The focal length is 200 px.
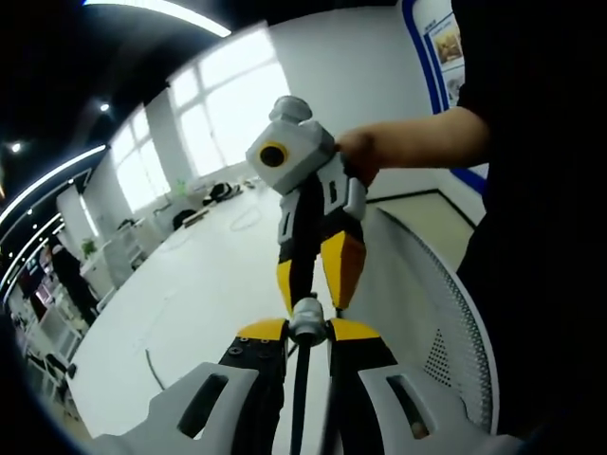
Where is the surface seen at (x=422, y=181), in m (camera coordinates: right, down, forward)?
(1.458, -0.578, 2.153)

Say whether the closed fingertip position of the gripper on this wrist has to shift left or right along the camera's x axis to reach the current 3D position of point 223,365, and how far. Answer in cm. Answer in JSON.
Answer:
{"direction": "left", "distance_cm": 3.2}

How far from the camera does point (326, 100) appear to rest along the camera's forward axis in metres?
1.87

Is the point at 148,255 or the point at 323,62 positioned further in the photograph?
the point at 148,255

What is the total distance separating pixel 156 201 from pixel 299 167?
376.6cm

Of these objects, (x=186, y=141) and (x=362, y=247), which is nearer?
(x=362, y=247)

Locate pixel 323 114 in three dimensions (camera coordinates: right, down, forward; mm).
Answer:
(201, -1257, 1961)

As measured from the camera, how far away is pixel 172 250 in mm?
955

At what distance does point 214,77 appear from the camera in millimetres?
1862

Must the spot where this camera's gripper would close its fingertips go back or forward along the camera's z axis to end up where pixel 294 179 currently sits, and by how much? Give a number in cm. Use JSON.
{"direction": "forward", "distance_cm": 7.8}

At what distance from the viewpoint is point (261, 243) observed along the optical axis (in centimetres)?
74.6

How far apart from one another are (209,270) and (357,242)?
687 millimetres

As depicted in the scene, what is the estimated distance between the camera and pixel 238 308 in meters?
0.47

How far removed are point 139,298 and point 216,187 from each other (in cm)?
111.3

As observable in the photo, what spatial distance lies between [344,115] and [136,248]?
3.45 m

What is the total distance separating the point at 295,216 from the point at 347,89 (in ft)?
7.28

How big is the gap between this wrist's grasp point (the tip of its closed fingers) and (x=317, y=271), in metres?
0.41

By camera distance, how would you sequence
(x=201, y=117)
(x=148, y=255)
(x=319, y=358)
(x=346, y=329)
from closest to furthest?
(x=346, y=329), (x=319, y=358), (x=201, y=117), (x=148, y=255)

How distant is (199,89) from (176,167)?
124.6 centimetres

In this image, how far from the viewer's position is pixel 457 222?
5.235 ft

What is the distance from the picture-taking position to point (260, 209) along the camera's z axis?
1078 millimetres

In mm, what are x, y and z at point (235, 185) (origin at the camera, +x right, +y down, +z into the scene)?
(-573, -348, 1548)

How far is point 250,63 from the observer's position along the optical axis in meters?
1.75

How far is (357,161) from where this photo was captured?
228 millimetres

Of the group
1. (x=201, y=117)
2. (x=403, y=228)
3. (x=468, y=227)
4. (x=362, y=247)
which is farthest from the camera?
(x=201, y=117)

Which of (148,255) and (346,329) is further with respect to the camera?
(148,255)

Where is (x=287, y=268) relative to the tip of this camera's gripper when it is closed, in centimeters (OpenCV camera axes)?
(-1.8, -2.6, 4.3)
